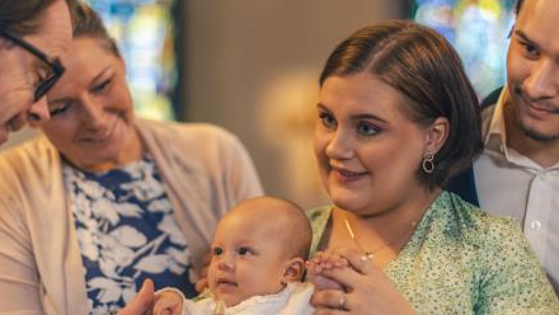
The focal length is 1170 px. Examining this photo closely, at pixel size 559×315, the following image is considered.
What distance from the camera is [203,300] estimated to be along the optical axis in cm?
262

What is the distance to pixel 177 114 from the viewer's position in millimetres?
9699

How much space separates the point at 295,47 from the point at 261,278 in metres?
7.20

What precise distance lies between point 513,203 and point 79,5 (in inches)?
49.3

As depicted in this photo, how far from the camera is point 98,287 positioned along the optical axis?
3.03 m

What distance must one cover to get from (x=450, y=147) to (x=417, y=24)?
1.02ft

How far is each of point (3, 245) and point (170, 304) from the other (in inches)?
28.4

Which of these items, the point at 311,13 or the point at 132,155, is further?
the point at 311,13

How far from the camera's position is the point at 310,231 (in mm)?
2706

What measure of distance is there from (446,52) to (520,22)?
0.74 feet

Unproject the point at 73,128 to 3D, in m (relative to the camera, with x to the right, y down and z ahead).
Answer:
(-0.55, -0.08, 3.07)

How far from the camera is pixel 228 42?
387 inches

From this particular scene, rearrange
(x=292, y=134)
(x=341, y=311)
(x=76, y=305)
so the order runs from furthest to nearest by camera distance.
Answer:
(x=292, y=134)
(x=76, y=305)
(x=341, y=311)

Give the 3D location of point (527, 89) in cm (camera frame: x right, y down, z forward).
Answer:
(56, -15, 266)

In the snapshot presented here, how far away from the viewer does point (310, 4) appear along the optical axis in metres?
9.70

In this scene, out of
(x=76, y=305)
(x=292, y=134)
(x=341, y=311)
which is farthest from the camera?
(x=292, y=134)

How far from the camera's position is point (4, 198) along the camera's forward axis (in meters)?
3.11

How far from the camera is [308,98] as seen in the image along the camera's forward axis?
9489 millimetres

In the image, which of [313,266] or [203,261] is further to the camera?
[203,261]

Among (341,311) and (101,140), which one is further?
(101,140)

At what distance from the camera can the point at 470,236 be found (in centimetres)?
255

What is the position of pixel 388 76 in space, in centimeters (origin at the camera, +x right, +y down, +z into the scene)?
(24, -17, 254)

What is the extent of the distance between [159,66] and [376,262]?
284 inches
